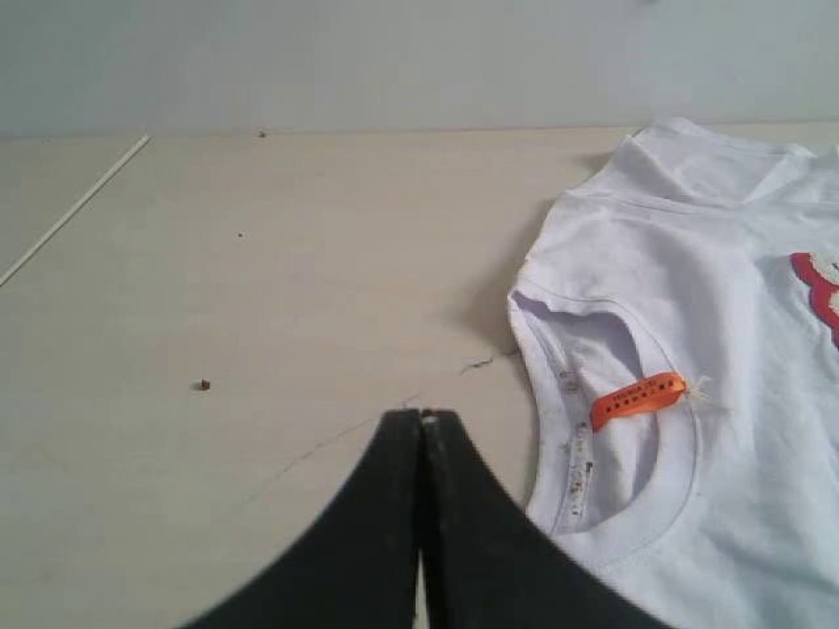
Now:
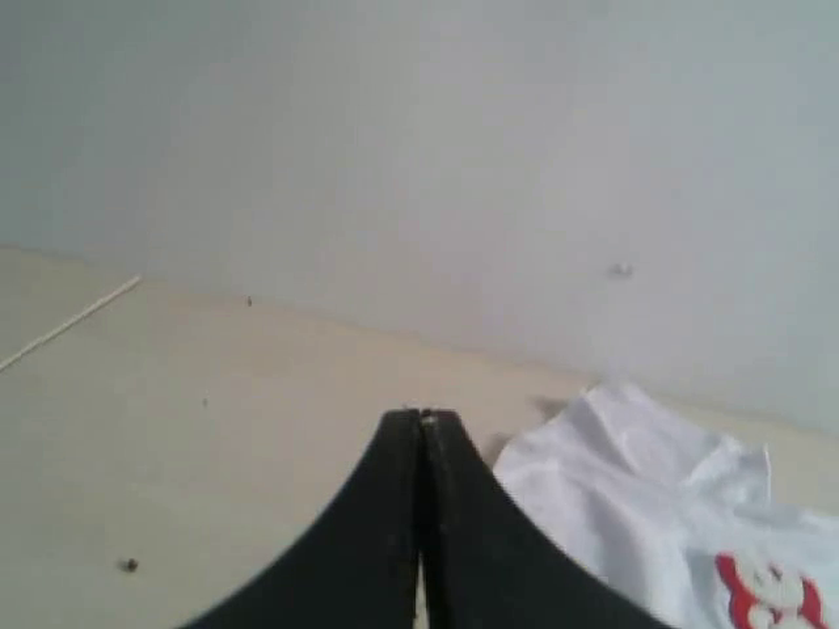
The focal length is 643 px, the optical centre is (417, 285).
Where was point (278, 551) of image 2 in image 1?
[340, 345]
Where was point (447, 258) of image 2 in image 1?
[451, 28]
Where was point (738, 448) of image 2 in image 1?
[806, 153]
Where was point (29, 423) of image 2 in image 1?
[79, 289]
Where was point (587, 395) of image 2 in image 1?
[634, 140]
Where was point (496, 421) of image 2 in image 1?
[535, 189]
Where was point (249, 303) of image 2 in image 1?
[263, 136]
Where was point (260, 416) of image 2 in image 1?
[296, 236]
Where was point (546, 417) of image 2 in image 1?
[591, 171]
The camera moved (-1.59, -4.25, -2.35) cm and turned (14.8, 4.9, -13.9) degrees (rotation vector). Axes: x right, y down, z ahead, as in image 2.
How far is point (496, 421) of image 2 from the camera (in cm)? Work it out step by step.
Match in image 1: (535, 189)
Lens distortion: small
Corrected for the turn = (535, 189) rotated by (-14.8, -4.9, 13.9) degrees = (478, 379)
Disparity in y = 379 - 421 = -42 px
Pixels from centre = 379 - 285 = 94 px
Depth = (focal length * move down - pixels from centre * move ahead) / disparity = (643 * (-4.25) - 94 * (-2.35)) / (-42) = (-2732.75 - (-220.9)) / (-42) = -2511.85 / (-42) = 59.8 cm
